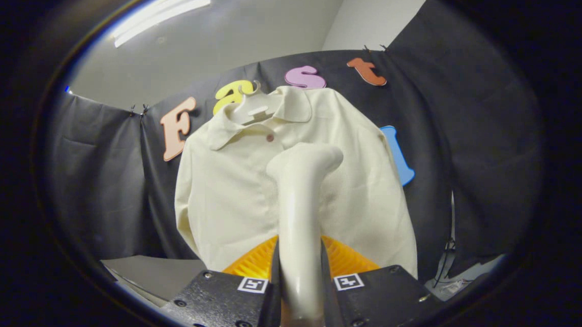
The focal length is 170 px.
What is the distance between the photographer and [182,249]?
1.884ft

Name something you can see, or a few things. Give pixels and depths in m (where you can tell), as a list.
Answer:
- light hanger [252, 108]
- shirt [236, 194]: 0.283 m
- garment steamer [300, 214]: 0.123 m

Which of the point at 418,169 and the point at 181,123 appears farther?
the point at 181,123

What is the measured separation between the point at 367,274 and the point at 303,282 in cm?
4.6

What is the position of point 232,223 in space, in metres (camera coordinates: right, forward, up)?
(-0.105, 0.264, -0.120)

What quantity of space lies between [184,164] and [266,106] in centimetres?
23.8

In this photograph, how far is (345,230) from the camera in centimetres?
25.1

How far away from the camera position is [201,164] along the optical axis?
0.308 metres

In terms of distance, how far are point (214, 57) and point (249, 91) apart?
5.203 feet

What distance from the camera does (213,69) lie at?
5.515 feet

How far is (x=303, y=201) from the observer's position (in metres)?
0.130

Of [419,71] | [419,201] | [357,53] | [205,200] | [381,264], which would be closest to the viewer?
[381,264]

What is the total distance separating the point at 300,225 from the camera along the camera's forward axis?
0.117 metres

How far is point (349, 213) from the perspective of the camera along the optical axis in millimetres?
262

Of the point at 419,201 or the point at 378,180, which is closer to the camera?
the point at 378,180

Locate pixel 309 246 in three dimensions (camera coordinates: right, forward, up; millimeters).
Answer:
(13, 106, -69)

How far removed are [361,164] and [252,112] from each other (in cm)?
26.0

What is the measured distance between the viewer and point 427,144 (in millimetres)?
589
